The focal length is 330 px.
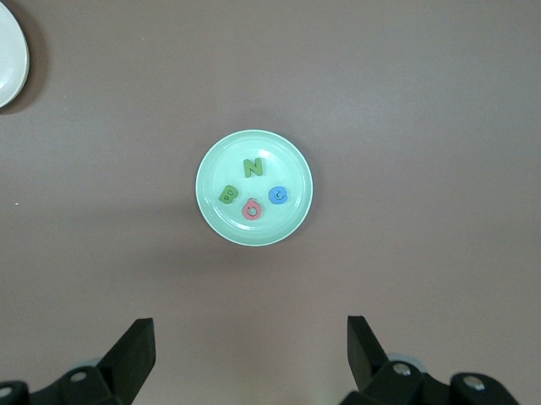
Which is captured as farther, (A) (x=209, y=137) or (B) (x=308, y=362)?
(B) (x=308, y=362)

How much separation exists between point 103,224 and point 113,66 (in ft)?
0.92

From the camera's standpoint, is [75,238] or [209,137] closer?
[209,137]

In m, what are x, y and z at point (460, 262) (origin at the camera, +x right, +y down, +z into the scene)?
(0.337, 0.106, 0.582)

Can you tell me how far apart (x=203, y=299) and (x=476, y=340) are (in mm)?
515

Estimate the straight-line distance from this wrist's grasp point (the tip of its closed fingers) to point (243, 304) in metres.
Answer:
0.47

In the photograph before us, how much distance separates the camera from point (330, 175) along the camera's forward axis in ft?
1.86

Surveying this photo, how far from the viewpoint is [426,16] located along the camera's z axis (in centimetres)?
52.2

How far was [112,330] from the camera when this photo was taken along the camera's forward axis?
63.1 centimetres

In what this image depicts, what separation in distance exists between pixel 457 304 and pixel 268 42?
57.2 cm

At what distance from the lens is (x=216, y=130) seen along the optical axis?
1.853ft

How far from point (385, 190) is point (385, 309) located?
0.727 ft

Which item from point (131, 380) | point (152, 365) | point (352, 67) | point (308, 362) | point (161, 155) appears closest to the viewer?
point (131, 380)

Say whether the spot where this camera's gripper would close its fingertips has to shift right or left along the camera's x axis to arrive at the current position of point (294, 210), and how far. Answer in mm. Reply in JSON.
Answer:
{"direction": "right", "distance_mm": 49}

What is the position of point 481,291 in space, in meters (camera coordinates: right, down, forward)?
(0.380, 0.160, 0.589)

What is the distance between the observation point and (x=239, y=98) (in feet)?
1.82

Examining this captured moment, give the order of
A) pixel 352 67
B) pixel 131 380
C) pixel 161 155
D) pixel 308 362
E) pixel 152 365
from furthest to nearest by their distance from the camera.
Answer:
pixel 308 362, pixel 161 155, pixel 352 67, pixel 152 365, pixel 131 380

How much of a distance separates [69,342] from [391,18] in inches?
32.78

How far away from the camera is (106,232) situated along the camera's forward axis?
601 millimetres

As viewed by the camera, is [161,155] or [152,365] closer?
[152,365]

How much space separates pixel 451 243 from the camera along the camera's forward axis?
577 millimetres

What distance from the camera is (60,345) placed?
0.64 metres

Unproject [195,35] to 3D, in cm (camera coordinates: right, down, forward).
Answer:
(-12.8, -28.1, 54.2)

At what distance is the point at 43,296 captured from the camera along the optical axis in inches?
24.66

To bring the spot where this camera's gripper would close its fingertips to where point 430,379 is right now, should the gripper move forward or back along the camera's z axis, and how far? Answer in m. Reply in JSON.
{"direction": "back", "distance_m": 0.057}

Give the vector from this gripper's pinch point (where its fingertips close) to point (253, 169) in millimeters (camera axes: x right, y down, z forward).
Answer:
(-22, -120, 403)

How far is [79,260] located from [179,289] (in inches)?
7.82
